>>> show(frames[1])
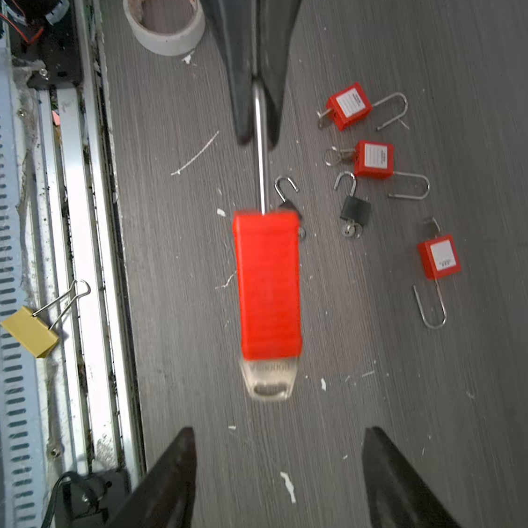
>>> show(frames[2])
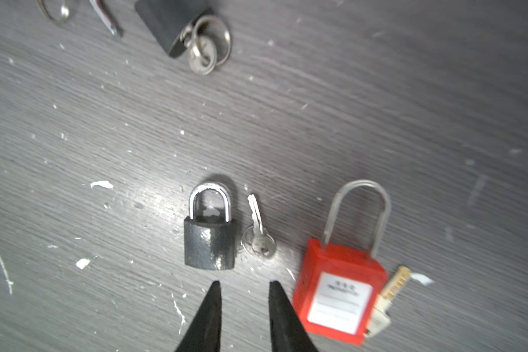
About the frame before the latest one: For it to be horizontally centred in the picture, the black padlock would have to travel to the left.
